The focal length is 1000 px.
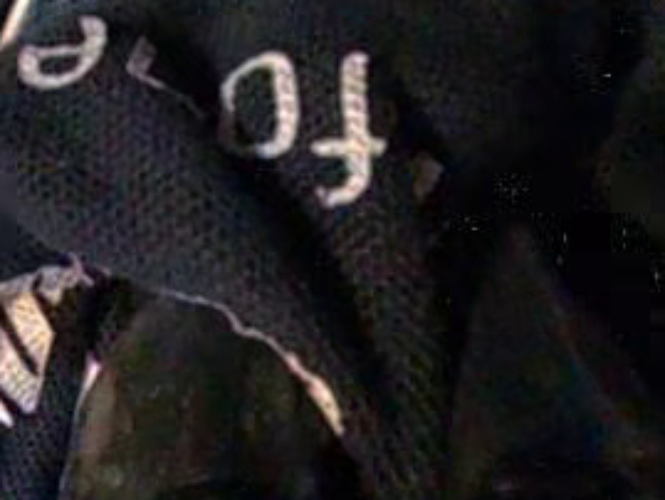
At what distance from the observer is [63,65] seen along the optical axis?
2.92 inches

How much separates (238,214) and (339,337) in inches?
0.42

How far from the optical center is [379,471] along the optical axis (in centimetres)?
6.6

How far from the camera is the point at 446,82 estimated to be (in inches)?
3.09

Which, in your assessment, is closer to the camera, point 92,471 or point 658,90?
point 92,471

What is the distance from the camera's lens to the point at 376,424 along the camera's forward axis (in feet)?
0.215

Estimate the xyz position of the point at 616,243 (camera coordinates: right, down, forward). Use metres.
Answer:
(0.026, -0.001, 0.096)

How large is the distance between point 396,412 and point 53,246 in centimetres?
2.8

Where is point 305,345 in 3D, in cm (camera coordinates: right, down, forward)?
(-0.2, 0.6, 6.5)

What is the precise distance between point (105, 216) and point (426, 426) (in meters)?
0.026

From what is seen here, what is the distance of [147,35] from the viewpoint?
0.245 ft

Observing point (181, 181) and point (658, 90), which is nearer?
point (181, 181)

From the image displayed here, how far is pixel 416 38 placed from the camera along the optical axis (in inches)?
3.09

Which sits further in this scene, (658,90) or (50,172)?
(658,90)

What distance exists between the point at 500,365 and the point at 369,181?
0.050 feet

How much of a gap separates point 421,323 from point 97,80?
2.9 cm

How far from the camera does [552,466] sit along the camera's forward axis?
0.209 feet

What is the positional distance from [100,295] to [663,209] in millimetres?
52

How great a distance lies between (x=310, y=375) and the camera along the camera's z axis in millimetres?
65

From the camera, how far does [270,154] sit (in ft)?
0.233

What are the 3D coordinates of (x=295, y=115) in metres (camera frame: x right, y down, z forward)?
(-0.003, -0.010, 0.072)
